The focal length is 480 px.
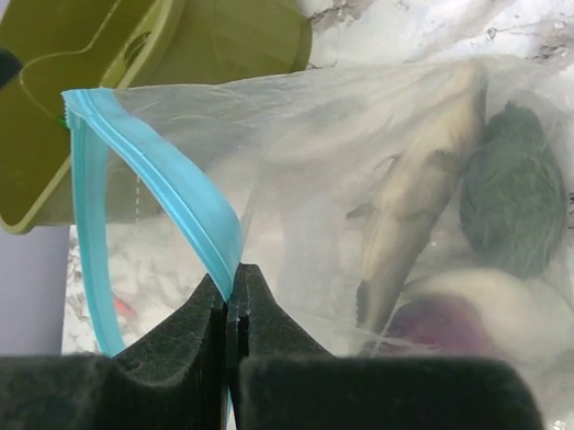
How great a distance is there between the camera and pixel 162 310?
56.9cm

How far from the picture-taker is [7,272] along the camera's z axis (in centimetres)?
72.1

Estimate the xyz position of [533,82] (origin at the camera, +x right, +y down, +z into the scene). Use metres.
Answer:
(0.157, -0.085, 0.312)

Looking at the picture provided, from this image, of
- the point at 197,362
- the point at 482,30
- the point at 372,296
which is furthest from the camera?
the point at 482,30

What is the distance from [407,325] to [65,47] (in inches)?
21.83

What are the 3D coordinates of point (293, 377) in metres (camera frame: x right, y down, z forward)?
(0.000, 0.011, 0.033)

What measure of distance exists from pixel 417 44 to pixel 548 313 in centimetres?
21.3

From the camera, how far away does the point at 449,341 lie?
0.920 ft

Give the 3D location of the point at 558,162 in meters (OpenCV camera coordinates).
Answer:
(0.167, -0.032, 0.303)

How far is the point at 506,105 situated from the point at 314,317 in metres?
0.182

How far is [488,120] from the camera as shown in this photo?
301 mm

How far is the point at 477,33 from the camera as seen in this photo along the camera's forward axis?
1.121 feet

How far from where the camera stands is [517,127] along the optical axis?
0.306 metres

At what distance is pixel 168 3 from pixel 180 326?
27.0 centimetres

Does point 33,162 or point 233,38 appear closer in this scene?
point 233,38

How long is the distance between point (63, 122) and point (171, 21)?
0.381 m

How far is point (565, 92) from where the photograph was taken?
0.997 feet

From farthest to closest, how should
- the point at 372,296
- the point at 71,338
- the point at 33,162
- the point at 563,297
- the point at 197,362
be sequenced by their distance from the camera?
the point at 71,338
the point at 33,162
the point at 563,297
the point at 372,296
the point at 197,362

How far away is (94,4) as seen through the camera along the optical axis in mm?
561

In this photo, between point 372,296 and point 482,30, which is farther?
point 482,30

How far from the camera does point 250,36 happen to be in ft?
1.222

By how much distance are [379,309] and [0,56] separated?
23.7 cm

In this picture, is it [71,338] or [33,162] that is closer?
[33,162]
